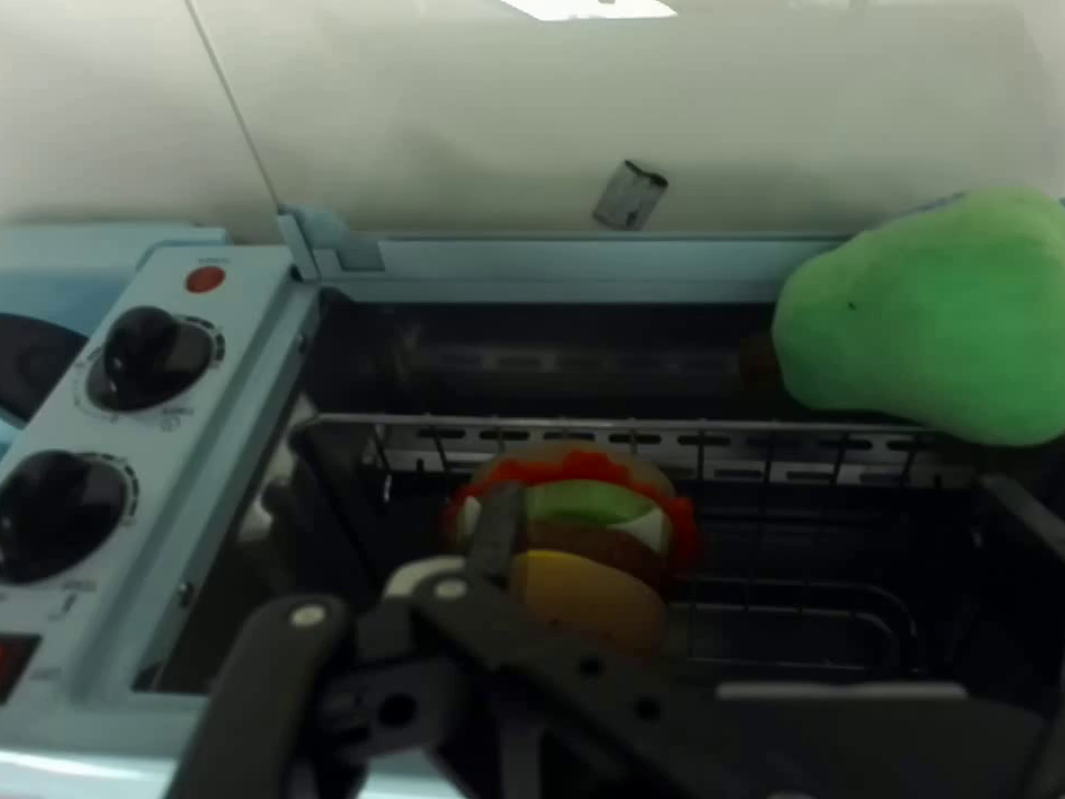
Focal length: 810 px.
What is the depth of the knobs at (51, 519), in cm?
20.4
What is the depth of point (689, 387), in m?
0.349
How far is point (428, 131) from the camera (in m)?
0.273
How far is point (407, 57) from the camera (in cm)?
25.4
